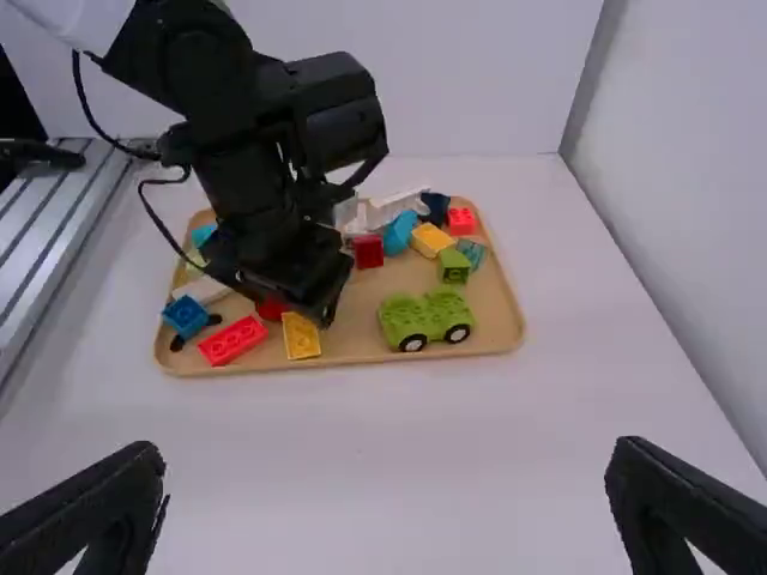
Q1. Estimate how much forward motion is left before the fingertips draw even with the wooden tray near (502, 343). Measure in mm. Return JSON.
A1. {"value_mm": 350}

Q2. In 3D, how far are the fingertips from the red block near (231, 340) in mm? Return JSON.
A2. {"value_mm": 403}

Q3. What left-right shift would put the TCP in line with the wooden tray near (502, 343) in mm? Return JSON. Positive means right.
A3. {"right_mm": 120}

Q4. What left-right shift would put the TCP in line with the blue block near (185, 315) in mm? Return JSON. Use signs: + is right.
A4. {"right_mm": -204}

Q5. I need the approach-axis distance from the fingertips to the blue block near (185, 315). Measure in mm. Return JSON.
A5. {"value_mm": 344}

